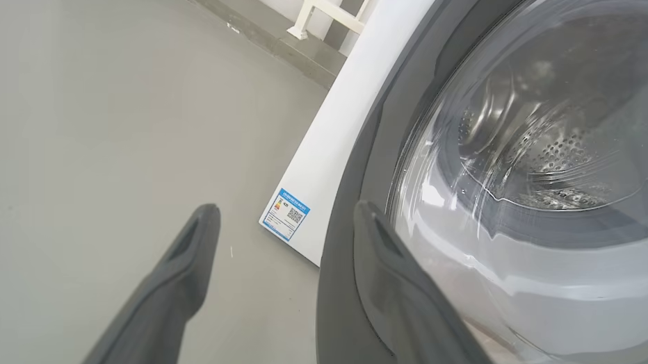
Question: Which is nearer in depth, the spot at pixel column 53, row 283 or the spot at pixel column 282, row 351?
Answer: spot at pixel column 53, row 283

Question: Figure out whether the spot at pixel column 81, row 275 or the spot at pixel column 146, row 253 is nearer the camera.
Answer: spot at pixel column 81, row 275

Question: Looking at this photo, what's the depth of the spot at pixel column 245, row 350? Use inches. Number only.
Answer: 22

